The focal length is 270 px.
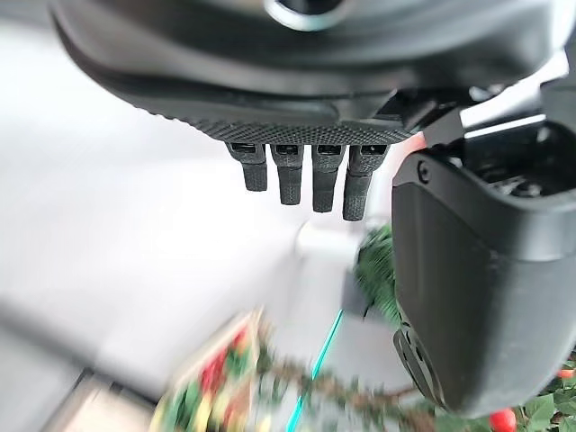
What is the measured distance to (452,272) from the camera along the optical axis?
6.6 cm

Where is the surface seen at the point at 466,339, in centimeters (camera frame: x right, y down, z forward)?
(4.1, 2.8, 6.9)

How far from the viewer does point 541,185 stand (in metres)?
0.05

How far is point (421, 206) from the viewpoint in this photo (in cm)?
7.1

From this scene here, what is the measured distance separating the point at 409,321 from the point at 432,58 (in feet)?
0.27

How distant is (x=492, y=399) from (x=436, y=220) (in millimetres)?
50

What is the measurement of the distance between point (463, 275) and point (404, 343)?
0.188 ft

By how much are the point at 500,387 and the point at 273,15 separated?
0.10 meters

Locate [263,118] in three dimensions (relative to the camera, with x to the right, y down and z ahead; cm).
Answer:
(-0.9, -2.4, 6.2)

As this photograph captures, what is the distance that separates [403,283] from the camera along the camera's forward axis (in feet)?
0.30

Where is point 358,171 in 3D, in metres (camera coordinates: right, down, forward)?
(0.027, -0.026, 0.132)

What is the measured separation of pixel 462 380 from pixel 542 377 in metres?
0.02

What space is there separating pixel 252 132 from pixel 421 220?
56 millimetres

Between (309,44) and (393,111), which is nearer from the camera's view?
(309,44)

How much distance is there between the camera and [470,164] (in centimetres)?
5.8

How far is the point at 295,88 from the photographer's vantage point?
0.05 meters

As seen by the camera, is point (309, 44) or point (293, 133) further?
point (293, 133)

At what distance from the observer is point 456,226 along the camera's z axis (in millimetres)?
61

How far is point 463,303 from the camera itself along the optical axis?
0.217 ft

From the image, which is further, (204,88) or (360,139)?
(360,139)

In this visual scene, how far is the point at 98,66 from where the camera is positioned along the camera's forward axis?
0.163 feet
